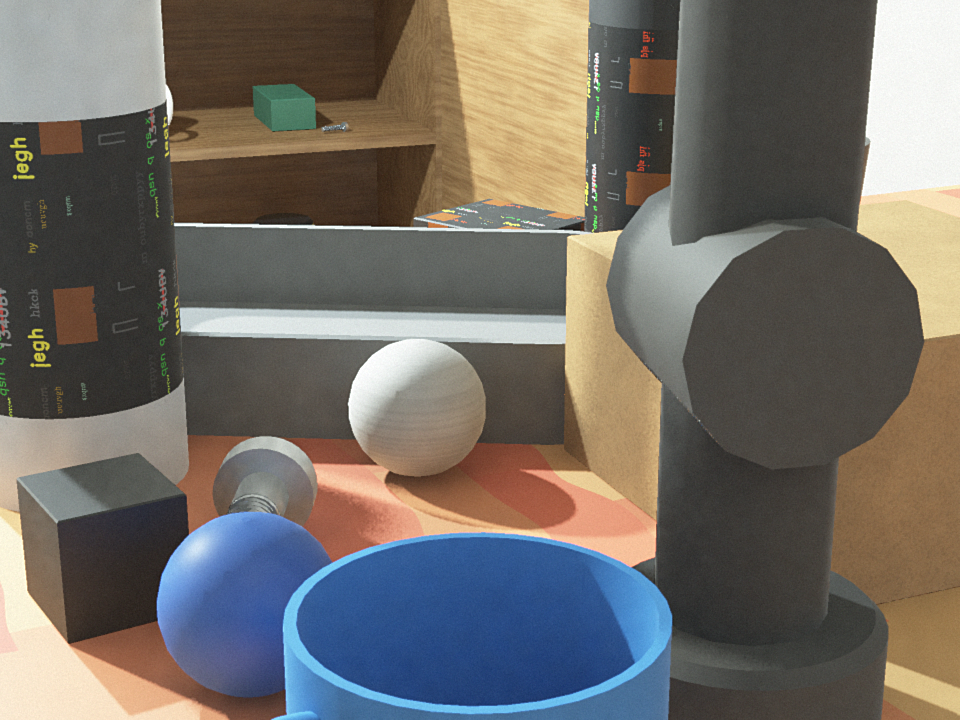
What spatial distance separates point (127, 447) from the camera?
639 mm

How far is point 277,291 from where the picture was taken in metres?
0.904

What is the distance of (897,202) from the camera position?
2.392 feet

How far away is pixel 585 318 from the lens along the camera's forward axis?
666 millimetres

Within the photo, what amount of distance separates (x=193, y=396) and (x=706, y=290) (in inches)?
13.89

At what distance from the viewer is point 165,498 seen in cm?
54.2

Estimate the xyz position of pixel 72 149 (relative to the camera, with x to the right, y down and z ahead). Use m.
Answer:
(-0.150, -0.077, 0.595)

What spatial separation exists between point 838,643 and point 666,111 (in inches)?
17.62

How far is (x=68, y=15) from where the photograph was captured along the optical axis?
0.581 m

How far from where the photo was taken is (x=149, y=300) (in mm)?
632

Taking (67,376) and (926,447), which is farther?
(67,376)

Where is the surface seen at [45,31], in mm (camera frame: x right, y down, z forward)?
(-155, -117, 580)

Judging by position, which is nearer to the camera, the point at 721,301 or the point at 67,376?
the point at 721,301

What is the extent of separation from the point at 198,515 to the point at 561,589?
25.1 centimetres

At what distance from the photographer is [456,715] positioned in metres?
0.342

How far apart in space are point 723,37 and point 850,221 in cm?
6.2

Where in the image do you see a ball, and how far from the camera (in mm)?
(417, 407), 642 mm

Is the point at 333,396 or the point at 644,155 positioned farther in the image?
the point at 644,155
